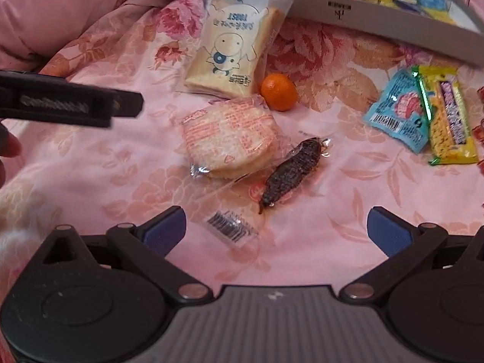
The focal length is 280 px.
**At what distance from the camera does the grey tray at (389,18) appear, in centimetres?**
24.7 cm

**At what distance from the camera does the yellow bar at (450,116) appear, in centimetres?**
23.7 cm

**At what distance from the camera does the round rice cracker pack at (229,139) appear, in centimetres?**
20.6 cm

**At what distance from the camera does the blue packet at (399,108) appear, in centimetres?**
25.6 cm

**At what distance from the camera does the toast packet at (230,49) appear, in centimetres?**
26.9 cm

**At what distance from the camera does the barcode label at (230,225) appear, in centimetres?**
17.3 cm

